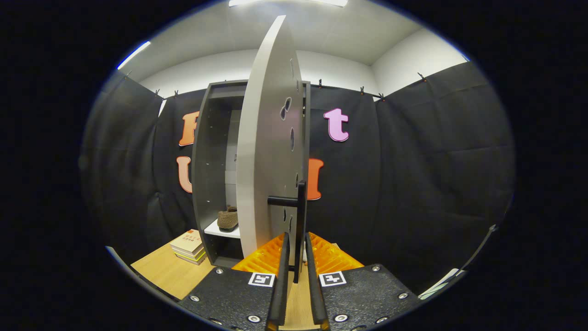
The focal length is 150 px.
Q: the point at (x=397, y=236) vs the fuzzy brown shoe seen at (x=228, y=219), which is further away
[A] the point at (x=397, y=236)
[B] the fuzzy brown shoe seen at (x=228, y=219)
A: A
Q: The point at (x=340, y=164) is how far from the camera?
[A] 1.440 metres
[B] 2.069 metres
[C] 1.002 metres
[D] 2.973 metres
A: C
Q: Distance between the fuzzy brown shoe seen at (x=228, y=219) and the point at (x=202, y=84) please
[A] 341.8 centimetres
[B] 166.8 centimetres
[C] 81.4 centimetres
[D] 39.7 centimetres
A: B
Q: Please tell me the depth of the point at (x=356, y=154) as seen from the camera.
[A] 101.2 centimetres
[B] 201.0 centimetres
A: A
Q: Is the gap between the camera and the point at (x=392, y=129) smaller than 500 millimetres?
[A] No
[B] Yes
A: A
